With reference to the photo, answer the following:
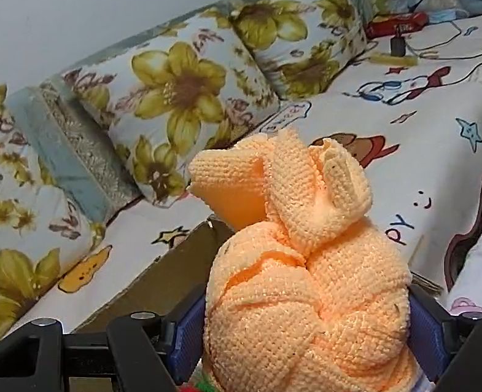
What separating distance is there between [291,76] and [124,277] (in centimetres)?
75.3

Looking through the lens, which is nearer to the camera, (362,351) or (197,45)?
(362,351)

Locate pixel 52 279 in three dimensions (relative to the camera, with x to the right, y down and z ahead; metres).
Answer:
(-0.339, 0.147, 0.758)

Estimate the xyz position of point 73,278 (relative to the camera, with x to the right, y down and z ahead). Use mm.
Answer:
(-294, 142, 751)

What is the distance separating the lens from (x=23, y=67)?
1.005 metres

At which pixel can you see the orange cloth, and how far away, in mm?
[308,317], 103 mm

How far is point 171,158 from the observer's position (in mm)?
926

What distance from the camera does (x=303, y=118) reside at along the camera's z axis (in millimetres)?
1053

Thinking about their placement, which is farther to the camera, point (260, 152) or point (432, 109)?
point (432, 109)

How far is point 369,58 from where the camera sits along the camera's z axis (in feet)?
4.329

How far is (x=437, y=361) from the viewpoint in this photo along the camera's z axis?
8.9 centimetres

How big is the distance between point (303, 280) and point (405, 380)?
3.7cm

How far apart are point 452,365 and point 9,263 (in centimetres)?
78.4

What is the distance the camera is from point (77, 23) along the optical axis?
1.092 m

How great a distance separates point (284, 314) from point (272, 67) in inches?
45.33

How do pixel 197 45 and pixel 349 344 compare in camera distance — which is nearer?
pixel 349 344

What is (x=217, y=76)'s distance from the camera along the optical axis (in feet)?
3.338

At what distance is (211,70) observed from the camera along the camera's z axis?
101.3 cm
